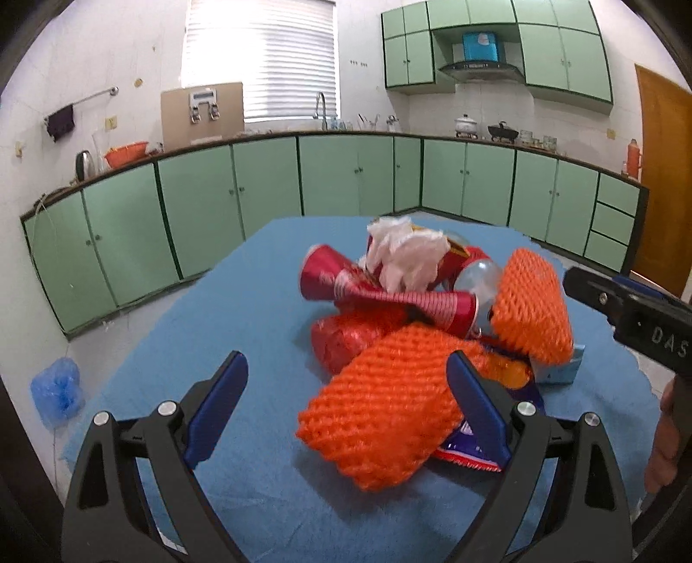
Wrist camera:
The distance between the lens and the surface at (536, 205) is 66.1 inches.
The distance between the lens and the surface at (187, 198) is 47.1 inches.
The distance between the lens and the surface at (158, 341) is 9.5 inches.
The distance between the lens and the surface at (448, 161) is 85.0 inches.
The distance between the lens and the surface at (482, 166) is 75.8 inches.
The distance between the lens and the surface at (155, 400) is 6.8 inches.
